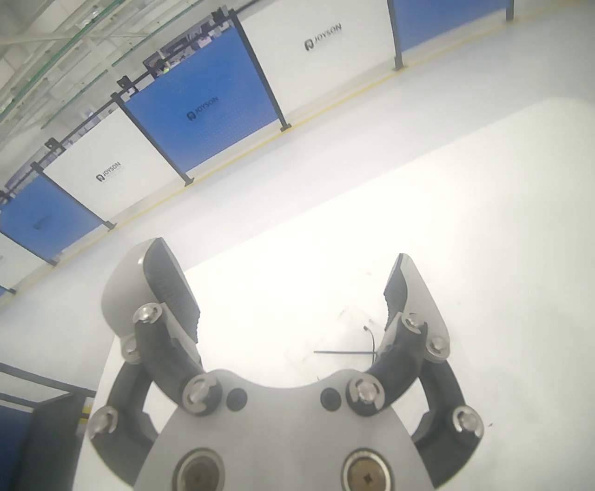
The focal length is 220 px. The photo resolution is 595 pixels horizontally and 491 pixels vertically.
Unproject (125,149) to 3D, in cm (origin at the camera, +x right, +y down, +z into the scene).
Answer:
(-199.7, -117.5, 261.2)

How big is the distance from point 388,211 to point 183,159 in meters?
3.104

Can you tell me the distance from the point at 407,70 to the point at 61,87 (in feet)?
17.936

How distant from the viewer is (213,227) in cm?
200.8

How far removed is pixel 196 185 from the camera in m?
2.870

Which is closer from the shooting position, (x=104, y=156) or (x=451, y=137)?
(x=451, y=137)

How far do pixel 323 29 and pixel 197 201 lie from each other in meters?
2.235

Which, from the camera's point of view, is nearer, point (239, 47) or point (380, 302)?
point (380, 302)

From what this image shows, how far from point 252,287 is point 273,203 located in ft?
4.954

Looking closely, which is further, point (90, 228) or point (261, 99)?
point (90, 228)

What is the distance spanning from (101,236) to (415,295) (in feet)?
14.268

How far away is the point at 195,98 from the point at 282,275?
281.1cm

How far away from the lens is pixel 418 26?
219.5 cm

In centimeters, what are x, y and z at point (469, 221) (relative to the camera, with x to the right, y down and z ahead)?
(24.2, -3.3, 28.9)

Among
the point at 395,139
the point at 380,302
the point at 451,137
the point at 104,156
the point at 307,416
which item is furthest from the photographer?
the point at 104,156

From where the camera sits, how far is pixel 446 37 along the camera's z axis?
2306 millimetres

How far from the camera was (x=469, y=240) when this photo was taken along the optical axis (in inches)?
10.78

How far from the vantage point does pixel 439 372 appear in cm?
7.8

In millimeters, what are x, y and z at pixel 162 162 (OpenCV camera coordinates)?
(-1632, -1067, 2822)

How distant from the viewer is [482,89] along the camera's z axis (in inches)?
62.48

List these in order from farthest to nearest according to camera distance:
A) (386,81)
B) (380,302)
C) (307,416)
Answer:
(386,81)
(380,302)
(307,416)

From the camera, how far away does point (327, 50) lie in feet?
7.523

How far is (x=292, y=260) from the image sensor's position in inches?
15.07
